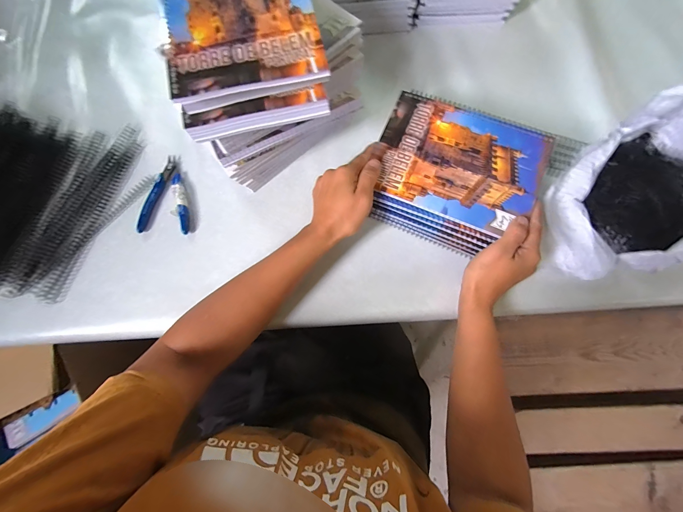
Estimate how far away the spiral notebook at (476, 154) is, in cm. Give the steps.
Edge pixels: (380, 138), (536, 191)
Real span parallel to the image plane ~ 19.9 cm
Span in pixels = sqrt((536 - 380)**2 + (191 - 138)**2) = 165 px
Focal length ~ 290 px
Depth = focal length * real span / span in pixels = 290 * 19.9 / 165 = 35.0 cm
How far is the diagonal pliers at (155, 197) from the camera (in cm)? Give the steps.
Edge pixels: (175, 156), (137, 232)
Real span parallel to the image plane ~ 12.1 cm
Span in pixels = sqrt((175 - 137)**2 + (232 - 156)**2) = 85 px
Depth = focal length * real span / span in pixels = 290 * 12.1 / 85 = 41.3 cm
